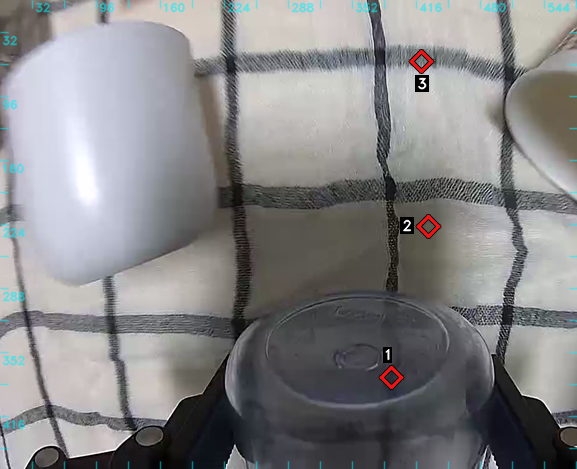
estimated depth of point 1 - 8.0 cm
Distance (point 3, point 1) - 11.4 cm
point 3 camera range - 13.1 cm
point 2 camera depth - 13.6 cm
